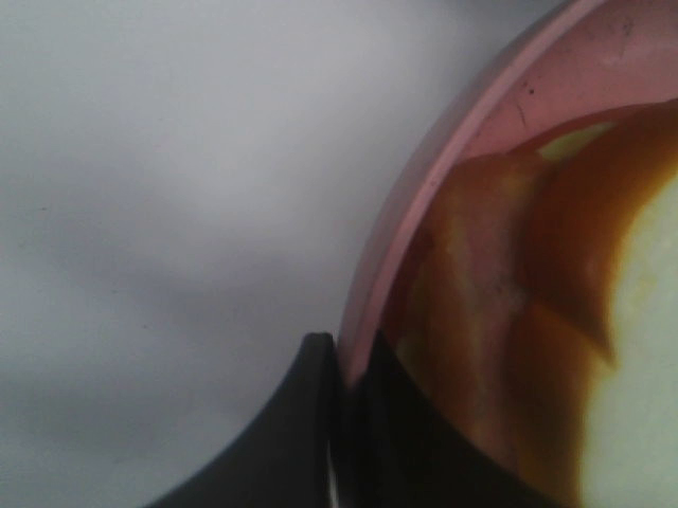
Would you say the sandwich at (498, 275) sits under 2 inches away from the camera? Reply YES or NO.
NO

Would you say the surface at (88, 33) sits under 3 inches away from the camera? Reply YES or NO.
NO

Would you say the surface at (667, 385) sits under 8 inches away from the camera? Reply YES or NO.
YES

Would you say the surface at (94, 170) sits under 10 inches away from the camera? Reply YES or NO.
YES

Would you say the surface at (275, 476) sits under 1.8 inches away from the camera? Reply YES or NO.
NO

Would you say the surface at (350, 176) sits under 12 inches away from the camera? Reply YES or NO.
YES

